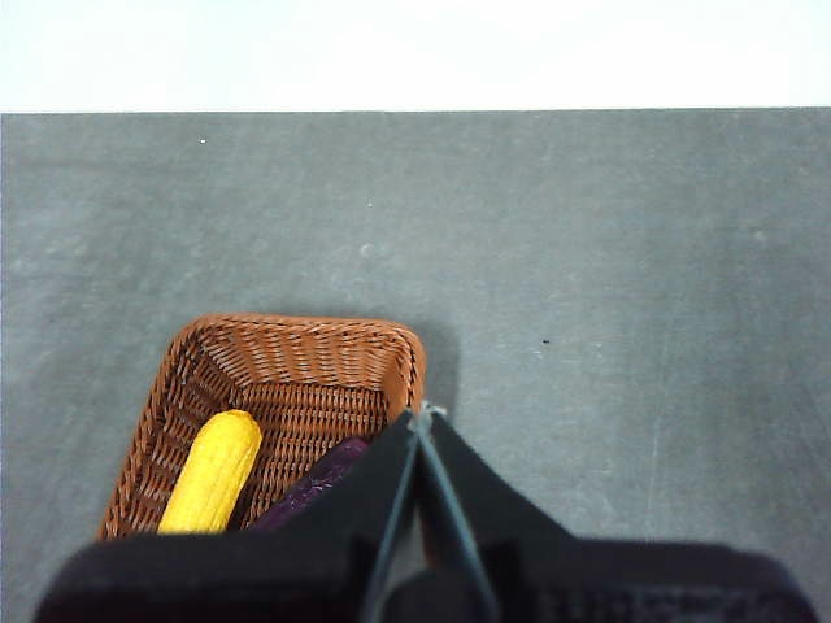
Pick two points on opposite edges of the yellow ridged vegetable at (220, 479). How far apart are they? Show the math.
True span ~ 4.2 cm
Opposite edges: (185, 465), (240, 488)
Apparent span = sqrt((240 - 185)**2 + (488 - 465)**2) = 60 px
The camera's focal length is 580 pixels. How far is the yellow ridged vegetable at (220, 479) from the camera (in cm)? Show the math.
Depth = focal length * true span / apparent span = 580 * 4.2 / 60 = 40.6 cm
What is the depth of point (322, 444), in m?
0.446
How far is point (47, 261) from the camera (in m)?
0.578
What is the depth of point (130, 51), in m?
0.617
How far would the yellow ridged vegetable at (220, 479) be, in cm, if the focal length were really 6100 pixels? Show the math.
Depth = focal length * true span / apparent span = 6100 * 4.2 / 60 = 427.0 cm
